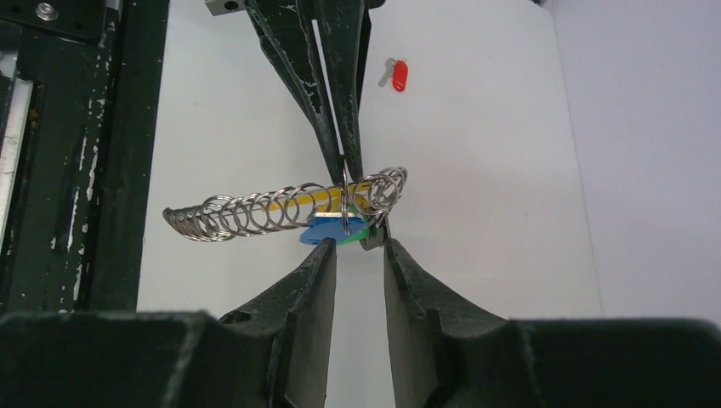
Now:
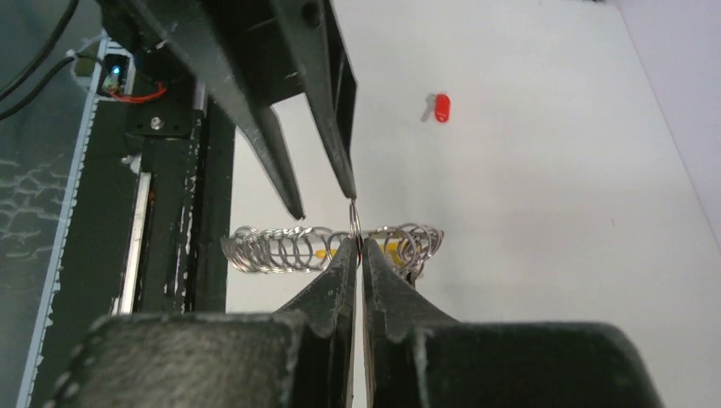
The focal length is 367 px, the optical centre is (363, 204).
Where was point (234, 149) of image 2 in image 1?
[161, 73]
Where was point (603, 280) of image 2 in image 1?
[513, 264]
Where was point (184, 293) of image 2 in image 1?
[81, 251]
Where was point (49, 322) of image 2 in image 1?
out of view
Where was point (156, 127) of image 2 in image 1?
[46, 17]
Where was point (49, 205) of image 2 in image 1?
out of view
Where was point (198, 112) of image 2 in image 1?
[112, 12]
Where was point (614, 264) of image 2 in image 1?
[522, 250]
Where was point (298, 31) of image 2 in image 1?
moved
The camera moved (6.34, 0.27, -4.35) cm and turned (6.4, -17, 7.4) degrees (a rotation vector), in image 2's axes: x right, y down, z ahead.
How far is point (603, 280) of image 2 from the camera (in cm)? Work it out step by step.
In image 1: (513, 264)
Lens distortion: small
Corrected for the turn = (513, 264) rotated by (-6.4, 17, -7.4) degrees = (681, 291)
Disparity in x = 681 − 603 = 78 px
Pixels from centre = 681 − 363 = 318 px
Depth = (focal length × move right − pixels from centre × move ahead) / disparity = (367 × 6.34 − 318 × (-4.35)) / 78 = (2326.78 − (-1383.3)) / 78 = 3710.08 / 78 = 47.6 cm
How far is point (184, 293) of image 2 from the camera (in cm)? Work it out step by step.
In image 1: (81, 251)
Lens distortion: small
Corrected for the turn = (81, 251) rotated by (-6.4, 17, -7.4) degrees = (230, 308)
Disparity in x = 230 − 184 = 46 px
Pixels from centre = 230 − 363 = -133 px
Depth = (focal length × move right − pixels from centre × move ahead) / disparity = (367 × 6.34 − (-133) × (-4.35)) / 46 = (2326.78 − 578.55) / 46 = 1748.23 / 46 = 38.0 cm
